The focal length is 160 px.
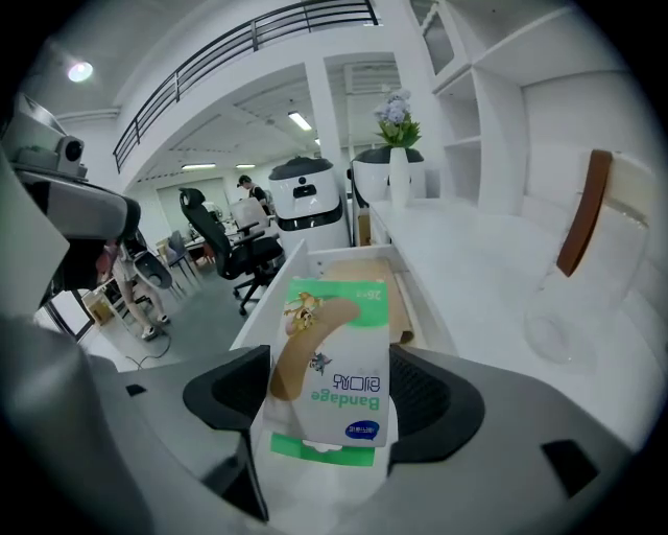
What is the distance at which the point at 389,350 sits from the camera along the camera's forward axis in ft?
0.255

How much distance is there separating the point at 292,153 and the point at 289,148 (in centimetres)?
17.0

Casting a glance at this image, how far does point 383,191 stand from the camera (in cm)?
101.1

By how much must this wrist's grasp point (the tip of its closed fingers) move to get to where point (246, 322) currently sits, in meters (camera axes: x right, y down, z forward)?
(-0.108, 0.019, 0.084)

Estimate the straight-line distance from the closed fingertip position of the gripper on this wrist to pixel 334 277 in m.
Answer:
0.257

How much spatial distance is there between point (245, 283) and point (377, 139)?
5.261 m

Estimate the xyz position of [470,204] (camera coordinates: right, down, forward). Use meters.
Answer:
(0.572, -0.266, 0.508)

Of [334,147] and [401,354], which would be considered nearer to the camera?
[401,354]

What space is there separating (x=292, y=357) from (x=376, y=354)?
47 millimetres

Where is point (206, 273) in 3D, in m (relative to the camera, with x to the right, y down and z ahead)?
(-2.074, 0.082, 2.183)

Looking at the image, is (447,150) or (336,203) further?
(336,203)

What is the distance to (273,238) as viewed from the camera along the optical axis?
1409mm

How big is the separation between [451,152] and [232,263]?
5.179ft

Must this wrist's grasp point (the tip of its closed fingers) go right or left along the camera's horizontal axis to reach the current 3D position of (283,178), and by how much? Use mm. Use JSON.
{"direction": "left", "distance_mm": 341}

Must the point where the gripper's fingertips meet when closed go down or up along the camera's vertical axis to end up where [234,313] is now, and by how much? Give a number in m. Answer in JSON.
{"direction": "down", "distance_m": 0.374}

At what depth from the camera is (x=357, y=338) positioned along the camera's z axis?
0.277 feet

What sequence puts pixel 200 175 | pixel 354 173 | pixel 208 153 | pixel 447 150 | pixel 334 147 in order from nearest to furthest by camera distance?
pixel 447 150 < pixel 354 173 < pixel 334 147 < pixel 208 153 < pixel 200 175

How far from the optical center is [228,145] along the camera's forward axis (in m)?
3.083

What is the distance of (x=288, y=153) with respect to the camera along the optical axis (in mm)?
4386

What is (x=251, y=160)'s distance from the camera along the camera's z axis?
13.574ft

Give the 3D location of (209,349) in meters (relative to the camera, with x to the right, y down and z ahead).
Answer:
(-0.979, 0.644, 0.981)

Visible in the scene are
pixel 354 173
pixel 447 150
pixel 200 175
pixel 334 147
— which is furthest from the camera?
pixel 200 175

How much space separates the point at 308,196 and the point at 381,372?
3.839ft

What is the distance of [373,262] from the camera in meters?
0.387

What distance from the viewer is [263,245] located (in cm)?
129.9

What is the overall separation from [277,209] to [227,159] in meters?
4.847

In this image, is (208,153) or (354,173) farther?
(208,153)
